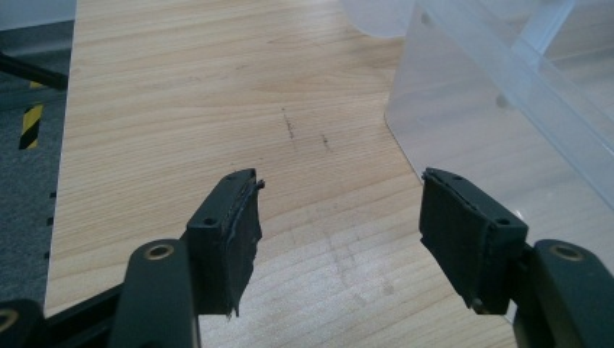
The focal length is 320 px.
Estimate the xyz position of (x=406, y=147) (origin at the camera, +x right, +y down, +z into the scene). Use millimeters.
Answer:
(65, -17, 207)

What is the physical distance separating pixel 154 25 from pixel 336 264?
0.27 metres

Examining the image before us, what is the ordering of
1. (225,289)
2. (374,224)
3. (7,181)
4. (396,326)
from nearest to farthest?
(225,289) < (396,326) < (374,224) < (7,181)

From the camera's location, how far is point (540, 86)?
10.4 cm

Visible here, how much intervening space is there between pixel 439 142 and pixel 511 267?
11.4 cm

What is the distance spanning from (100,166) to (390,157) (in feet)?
0.62

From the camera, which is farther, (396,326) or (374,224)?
(374,224)

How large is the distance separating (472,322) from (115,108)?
0.871 feet

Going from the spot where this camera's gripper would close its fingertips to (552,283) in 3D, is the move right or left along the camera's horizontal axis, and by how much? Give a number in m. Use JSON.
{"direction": "right", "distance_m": 0.034}

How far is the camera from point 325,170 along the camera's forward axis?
203mm

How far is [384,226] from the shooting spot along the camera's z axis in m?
0.18

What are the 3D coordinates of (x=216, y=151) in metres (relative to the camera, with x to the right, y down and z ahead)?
(-0.061, -0.015, 0.210)

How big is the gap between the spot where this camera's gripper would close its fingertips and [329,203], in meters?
0.08

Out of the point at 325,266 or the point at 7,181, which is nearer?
the point at 325,266

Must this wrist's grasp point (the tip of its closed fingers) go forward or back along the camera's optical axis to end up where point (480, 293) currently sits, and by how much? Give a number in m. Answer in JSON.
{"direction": "back", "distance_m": 0.040}

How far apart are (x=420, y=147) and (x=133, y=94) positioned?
0.690ft

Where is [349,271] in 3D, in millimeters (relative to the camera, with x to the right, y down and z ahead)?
(22, 53, 168)

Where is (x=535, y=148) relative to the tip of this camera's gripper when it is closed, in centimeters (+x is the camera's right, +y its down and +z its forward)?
(7.7, -1.7, 0.5)

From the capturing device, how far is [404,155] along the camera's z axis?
0.21m

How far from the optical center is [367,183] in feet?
0.65

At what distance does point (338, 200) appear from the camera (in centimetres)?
19.2

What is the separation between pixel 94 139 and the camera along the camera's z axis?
0.21 meters

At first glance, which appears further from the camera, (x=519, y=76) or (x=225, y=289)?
(x=519, y=76)

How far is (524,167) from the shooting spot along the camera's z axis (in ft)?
0.41

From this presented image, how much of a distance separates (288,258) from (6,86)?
1378mm

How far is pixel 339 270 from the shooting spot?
169 mm

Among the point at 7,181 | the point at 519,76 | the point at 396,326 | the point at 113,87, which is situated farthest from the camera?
the point at 7,181
